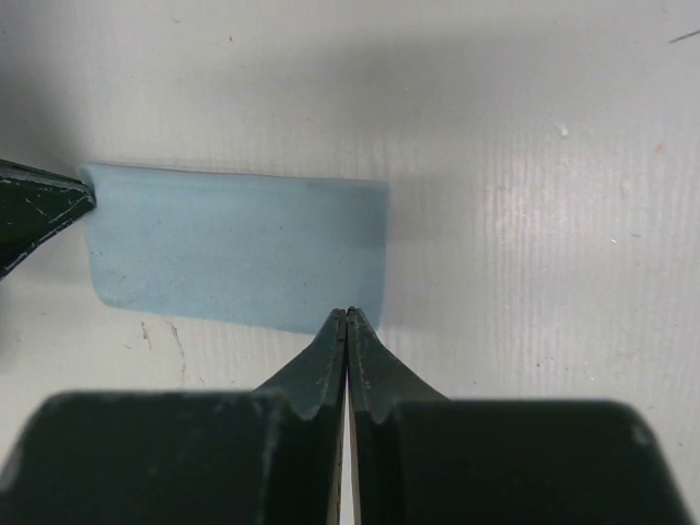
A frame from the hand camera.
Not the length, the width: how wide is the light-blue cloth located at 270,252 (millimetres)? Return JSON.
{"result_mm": 67}

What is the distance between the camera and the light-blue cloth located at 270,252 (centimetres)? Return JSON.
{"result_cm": 19.3}

